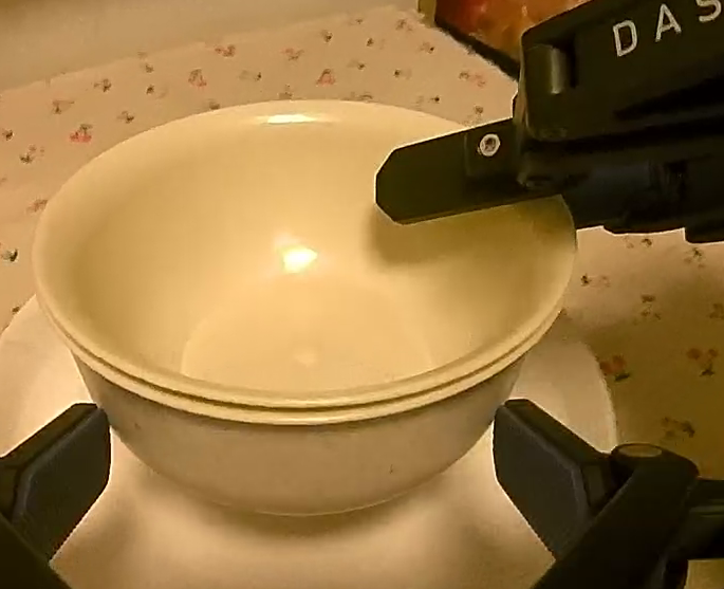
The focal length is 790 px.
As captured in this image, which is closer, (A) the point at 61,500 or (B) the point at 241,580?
(A) the point at 61,500

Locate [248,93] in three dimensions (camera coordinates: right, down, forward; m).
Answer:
(-0.062, -0.111, 0.424)

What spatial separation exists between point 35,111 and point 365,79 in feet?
0.617

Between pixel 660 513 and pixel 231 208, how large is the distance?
140 millimetres

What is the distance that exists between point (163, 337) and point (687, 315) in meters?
0.220

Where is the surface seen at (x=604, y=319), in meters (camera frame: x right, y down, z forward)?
(0.096, 0.011, 0.303)

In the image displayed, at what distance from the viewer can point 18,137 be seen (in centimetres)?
36.5

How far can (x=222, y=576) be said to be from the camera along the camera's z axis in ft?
0.662

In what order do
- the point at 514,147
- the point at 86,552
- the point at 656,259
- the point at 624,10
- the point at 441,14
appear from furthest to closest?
the point at 441,14 → the point at 656,259 → the point at 86,552 → the point at 514,147 → the point at 624,10

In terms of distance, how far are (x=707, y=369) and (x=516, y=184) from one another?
0.179m

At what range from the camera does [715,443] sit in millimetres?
258

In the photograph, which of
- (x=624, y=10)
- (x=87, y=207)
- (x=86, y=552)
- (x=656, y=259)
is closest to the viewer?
(x=624, y=10)

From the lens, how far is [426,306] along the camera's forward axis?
0.633 ft

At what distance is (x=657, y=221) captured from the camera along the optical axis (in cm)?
18.5

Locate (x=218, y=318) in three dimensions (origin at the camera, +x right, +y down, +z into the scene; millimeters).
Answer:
(-35, 6, 192)

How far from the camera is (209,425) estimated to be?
12.5 cm

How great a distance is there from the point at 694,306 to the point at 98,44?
36.2cm

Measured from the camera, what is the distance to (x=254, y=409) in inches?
4.81

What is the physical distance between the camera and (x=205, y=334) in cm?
18.8

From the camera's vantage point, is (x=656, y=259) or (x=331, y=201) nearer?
(x=331, y=201)

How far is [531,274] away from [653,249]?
0.667 feet

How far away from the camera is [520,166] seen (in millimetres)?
140

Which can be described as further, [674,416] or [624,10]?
[674,416]
